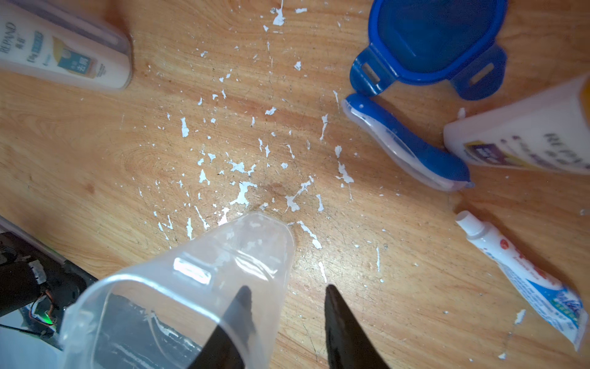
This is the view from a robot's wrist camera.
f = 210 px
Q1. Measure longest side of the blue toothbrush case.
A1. I'd say 0.108m.

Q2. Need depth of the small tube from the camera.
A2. 0.138m from the camera.

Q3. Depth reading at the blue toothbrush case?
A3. Approximately 0.154m.

